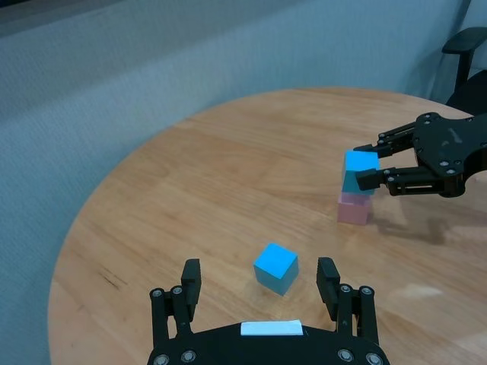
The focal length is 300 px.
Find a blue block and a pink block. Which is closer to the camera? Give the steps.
Blue block: at (276, 268), depth ≈ 26.5 cm
Pink block: at (354, 205), depth ≈ 30.4 cm
Depths: 26.5 < 30.4
Closer to the camera: blue block
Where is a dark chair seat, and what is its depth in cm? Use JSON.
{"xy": [469, 99], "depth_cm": 101.1}
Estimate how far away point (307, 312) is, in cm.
26.1
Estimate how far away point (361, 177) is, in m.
0.27
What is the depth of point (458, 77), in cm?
109.3
